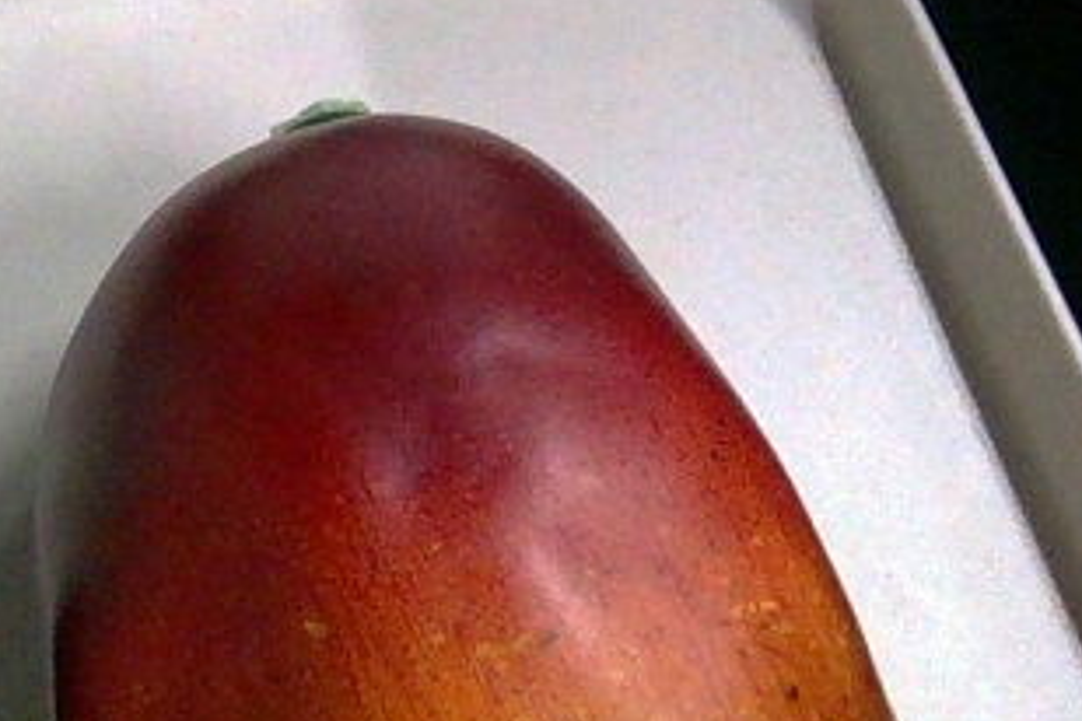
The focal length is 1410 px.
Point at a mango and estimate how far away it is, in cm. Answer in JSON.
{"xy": [470, 589], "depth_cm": 8.9}
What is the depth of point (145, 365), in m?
0.103
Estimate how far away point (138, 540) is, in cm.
9.5
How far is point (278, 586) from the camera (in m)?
0.090
